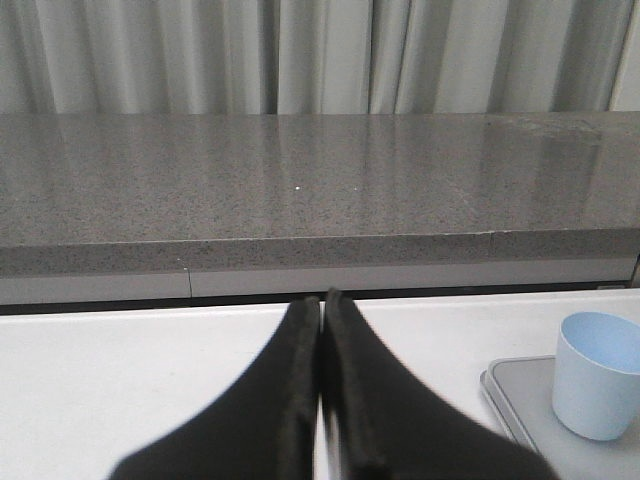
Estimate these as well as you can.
1. how far point (319, 76) from point (499, 70)
A: 43.5 cm
B: 30.5 cm
A
2. What's the distance from my viewpoint to point (506, 92)?
A: 264.2 cm
B: 57.1 cm
C: 26.6 cm
D: 122.9 cm
D
3. What's the range from the camera to point (520, 117)?
A: 114.6 cm
B: 207.6 cm
A
4. How far do you reckon point (506, 92) is from point (454, 434)?
A: 421.7 cm
B: 233.4 cm
C: 129.2 cm
D: 762.0 cm
C
5. What distance is point (545, 33) from the camera at?
A: 114.2 cm
B: 52.3 cm
A
6. How far from the camera would you say point (319, 76) is?
A: 113.6 cm
B: 198.3 cm
C: 604.2 cm
D: 346.1 cm
A
